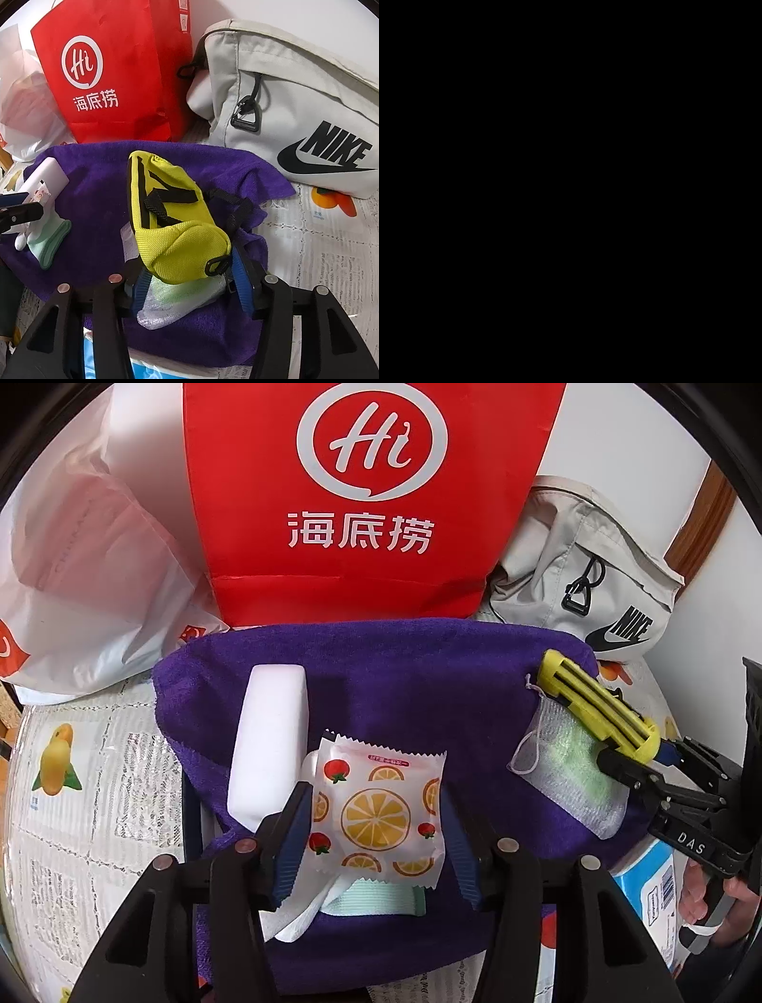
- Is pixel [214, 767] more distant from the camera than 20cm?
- No.
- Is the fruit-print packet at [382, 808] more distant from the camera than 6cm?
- Yes.
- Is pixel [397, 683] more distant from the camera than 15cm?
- Yes.
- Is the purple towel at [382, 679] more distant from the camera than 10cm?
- Yes.
